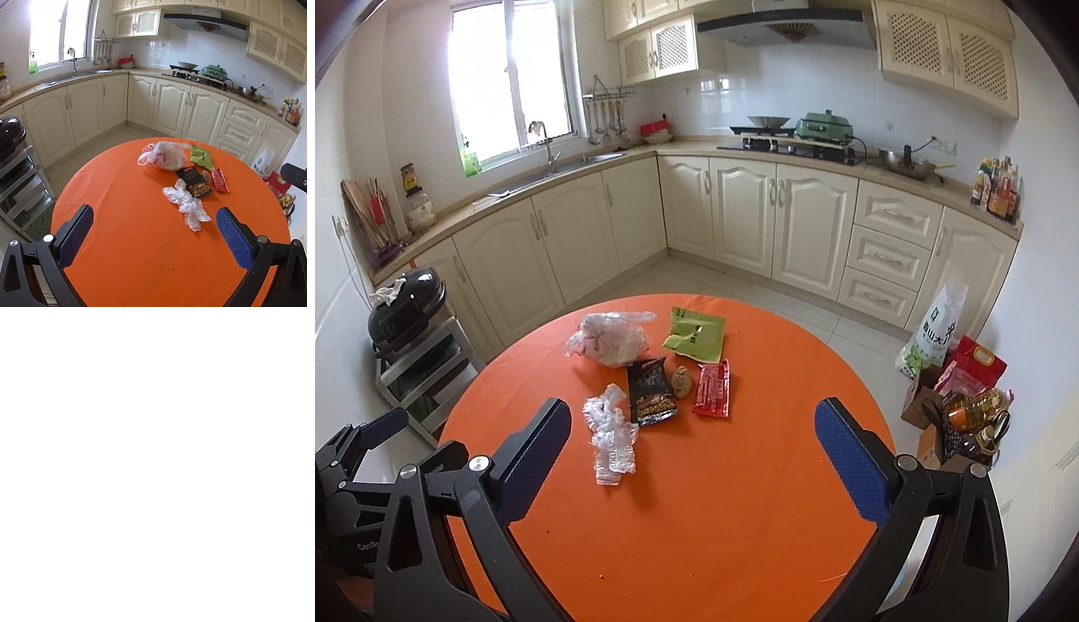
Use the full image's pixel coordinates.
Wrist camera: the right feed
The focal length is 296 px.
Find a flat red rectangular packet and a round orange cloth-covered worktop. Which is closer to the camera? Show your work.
Flat red rectangular packet: pixel (712, 388), depth ≈ 33.0 cm
Round orange cloth-covered worktop: pixel (745, 503), depth ≈ 22.7 cm
Comparison: 22.7 < 33.0
Closer to the camera: round orange cloth-covered worktop
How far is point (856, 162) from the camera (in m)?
1.161
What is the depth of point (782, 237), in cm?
146.0
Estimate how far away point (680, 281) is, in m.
1.852
